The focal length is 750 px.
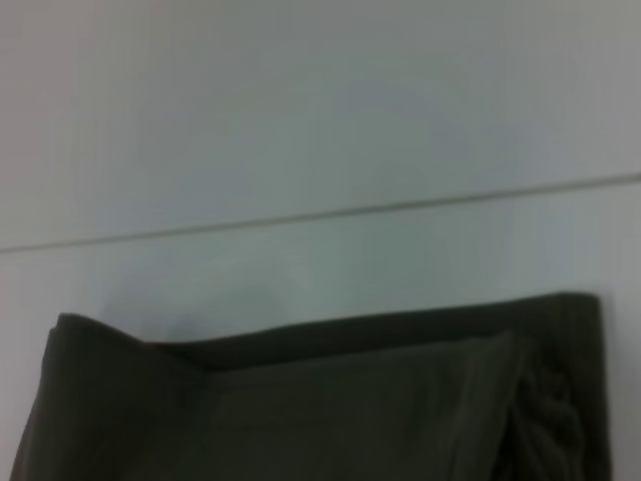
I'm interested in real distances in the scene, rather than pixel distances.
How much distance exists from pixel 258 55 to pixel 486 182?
0.677 ft

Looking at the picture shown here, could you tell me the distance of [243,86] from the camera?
1.574 ft

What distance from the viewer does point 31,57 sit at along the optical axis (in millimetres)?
654

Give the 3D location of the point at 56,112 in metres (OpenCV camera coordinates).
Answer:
(-0.202, -0.098, 0.584)

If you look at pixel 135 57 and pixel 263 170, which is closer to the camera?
pixel 263 170

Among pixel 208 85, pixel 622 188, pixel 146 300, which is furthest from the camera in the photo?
pixel 208 85

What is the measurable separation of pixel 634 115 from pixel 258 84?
23.1cm

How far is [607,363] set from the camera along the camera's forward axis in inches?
10.83

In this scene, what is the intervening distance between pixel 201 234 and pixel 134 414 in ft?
0.424

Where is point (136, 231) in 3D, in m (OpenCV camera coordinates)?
(-0.111, -0.006, 0.458)

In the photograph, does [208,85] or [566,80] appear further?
[208,85]

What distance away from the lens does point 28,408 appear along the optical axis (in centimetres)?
42.1

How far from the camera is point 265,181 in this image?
0.423 meters

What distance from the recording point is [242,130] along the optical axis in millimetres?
457

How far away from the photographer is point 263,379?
0.331m

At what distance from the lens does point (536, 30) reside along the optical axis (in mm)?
380

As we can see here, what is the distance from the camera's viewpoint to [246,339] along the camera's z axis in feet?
1.201

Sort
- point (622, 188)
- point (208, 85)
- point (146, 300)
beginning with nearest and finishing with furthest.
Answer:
point (622, 188) < point (146, 300) < point (208, 85)

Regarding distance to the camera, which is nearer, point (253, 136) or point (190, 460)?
point (190, 460)

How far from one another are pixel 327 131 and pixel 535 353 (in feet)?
0.618

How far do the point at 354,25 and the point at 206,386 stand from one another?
9.31 inches

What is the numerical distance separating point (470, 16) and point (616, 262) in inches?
6.88

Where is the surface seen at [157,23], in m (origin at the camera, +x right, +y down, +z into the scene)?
(-0.123, -0.164, 0.576)
